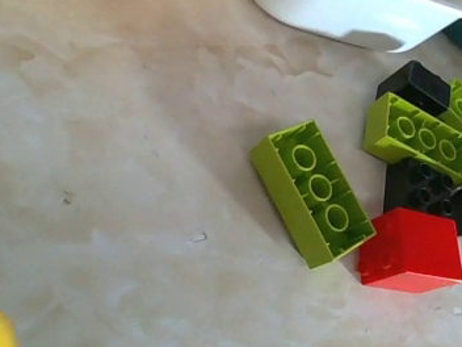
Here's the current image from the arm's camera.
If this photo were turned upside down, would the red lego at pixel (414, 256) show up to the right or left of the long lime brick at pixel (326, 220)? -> left
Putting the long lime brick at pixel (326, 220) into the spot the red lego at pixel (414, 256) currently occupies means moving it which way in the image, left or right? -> right
